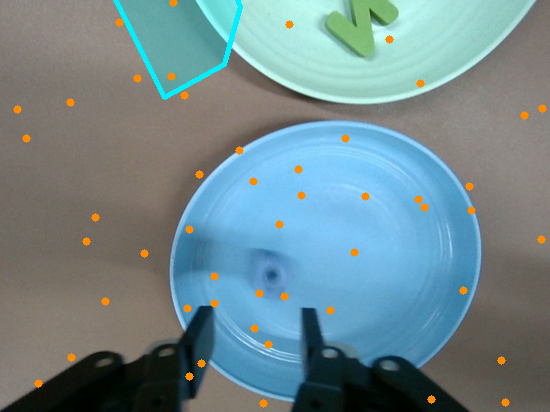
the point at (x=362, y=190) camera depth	217 millimetres
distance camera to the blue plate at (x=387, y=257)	232 millimetres
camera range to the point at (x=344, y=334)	248 millimetres
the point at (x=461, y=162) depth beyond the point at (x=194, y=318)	68 millimetres
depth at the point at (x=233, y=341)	235 millimetres
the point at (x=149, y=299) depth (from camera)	237 millimetres
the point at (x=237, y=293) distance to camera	228 millimetres
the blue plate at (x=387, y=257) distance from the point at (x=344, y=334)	67 millimetres
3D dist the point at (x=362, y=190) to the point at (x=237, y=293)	109 millimetres
